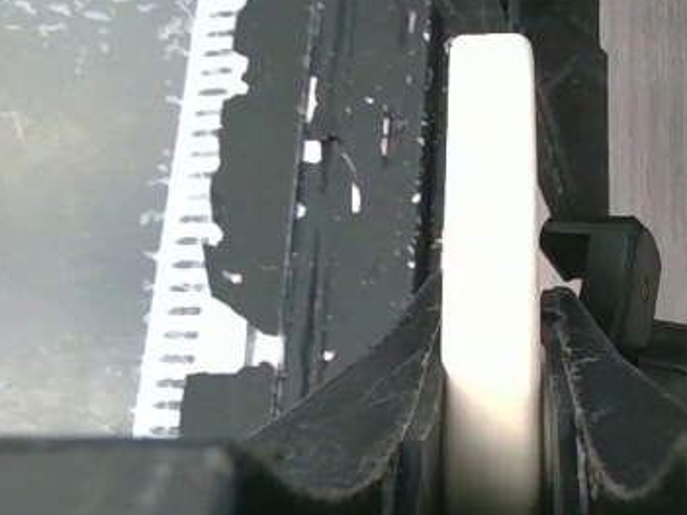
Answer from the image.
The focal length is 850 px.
Question: If I'm looking through this camera, how far away is the surface at [296, 53]?
Answer: 0.428 m

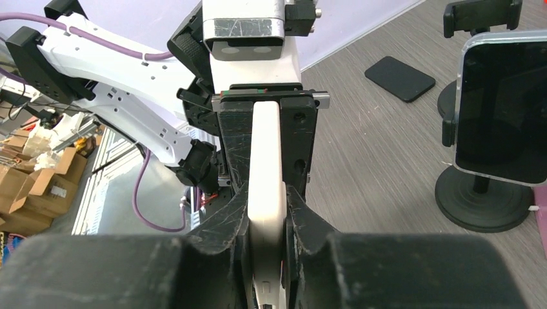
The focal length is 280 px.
Question: If I'm looking through this camera, how far away is the surface at [309, 158]?
Answer: 0.194 m

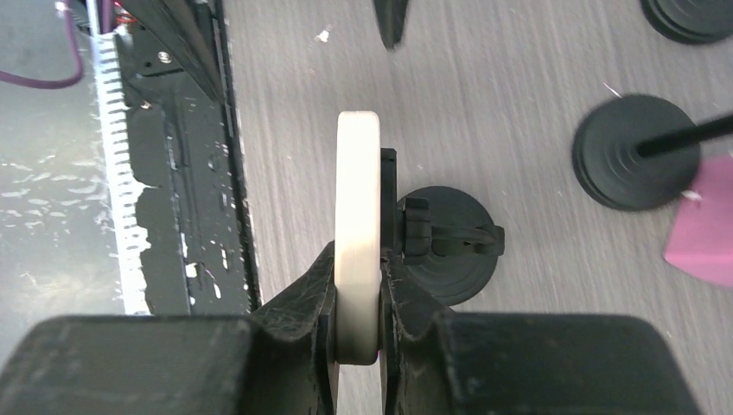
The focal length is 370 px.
Question: If I'm looking through this camera, how far away is the surface at [623, 354]?
Answer: 0.032 m

